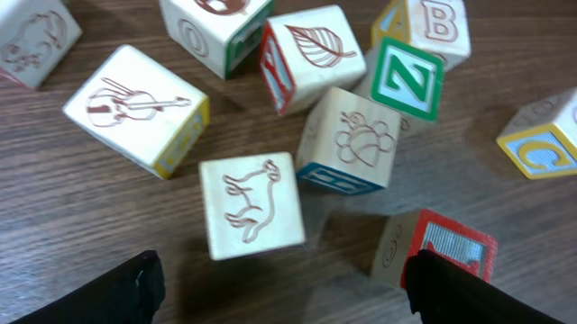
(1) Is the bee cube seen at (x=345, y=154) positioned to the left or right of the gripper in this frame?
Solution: With respect to the fingers, the bee cube seen at (x=345, y=154) is located on the right.
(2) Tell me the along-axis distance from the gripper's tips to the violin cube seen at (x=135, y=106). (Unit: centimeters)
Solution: Counting only the direction the gripper points, the violin cube seen at (x=135, y=106) is ahead of the jaw tips by 2.1 cm.
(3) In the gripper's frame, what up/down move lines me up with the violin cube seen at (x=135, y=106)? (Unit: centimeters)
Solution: The up/down offset of the violin cube seen at (x=135, y=106) from the tool axis, in the tool frame, is 4.7 cm up.
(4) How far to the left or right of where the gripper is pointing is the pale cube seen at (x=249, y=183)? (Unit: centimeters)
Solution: Relative to the jaws, the side-to-side position of the pale cube seen at (x=249, y=183) is 1.2 cm left.
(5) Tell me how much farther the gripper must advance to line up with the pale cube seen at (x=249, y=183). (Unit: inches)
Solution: Looking down the gripper's axis, the fingertips are behind the pale cube seen at (x=249, y=183) by 0.5 in.
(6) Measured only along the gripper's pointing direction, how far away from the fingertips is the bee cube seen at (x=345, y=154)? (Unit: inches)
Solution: Along the tool axis, the bee cube seen at (x=345, y=154) sits beyond the tool tip by 0.9 in.
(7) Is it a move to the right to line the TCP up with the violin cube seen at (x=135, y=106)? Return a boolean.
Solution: false
